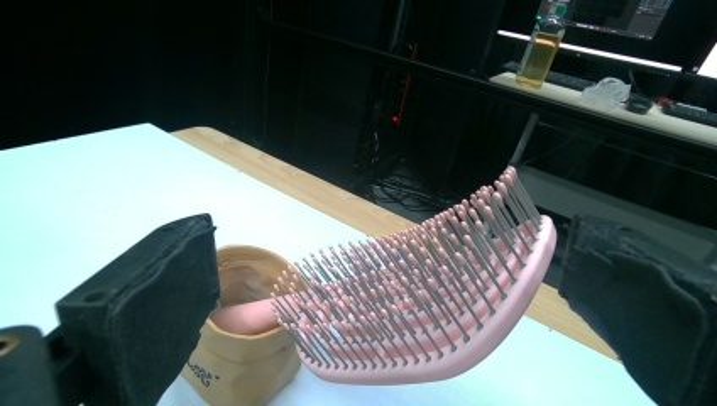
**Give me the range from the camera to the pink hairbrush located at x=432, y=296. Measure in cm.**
About 10.1 cm

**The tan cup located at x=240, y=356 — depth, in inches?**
About 7.4 in

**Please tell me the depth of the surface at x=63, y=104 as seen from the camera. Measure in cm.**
About 102.1 cm

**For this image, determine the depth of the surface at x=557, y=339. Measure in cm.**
About 32.6 cm

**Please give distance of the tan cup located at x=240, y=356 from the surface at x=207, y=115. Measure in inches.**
About 54.2 in

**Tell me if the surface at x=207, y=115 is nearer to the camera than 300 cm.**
Yes

